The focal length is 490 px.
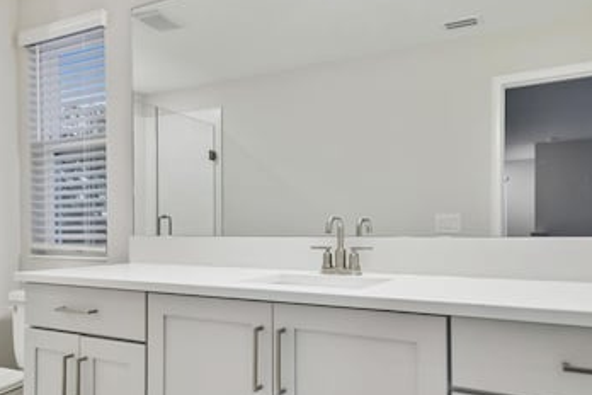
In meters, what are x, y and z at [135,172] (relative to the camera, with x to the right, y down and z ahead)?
(-0.76, -0.11, 2.42)

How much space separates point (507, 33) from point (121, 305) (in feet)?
4.91

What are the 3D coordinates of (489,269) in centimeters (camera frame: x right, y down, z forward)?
(63, 24, 151)

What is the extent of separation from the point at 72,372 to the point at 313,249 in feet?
3.02

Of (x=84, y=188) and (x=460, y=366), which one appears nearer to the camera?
(x=460, y=366)

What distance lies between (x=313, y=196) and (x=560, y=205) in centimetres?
86

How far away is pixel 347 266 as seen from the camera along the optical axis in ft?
5.65

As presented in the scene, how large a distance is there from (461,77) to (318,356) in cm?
102

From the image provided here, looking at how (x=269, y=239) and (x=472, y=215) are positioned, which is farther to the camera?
(x=269, y=239)

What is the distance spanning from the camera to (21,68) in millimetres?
2962

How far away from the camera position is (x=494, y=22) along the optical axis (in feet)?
5.13

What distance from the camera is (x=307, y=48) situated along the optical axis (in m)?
1.93

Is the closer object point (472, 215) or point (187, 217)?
point (472, 215)

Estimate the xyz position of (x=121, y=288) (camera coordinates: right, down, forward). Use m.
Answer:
(-0.54, 0.29, 1.56)

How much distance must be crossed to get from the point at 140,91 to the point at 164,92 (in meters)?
0.16

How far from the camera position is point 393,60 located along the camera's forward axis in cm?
175

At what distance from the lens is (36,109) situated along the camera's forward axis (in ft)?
9.59

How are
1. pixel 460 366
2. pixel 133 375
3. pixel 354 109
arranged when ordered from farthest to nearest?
pixel 354 109 > pixel 133 375 > pixel 460 366

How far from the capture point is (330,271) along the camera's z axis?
67.8 inches

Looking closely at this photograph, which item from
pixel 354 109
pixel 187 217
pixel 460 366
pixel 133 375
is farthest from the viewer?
pixel 187 217

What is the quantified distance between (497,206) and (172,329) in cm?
107

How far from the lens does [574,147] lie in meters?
1.41

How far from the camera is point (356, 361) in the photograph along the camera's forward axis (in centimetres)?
115
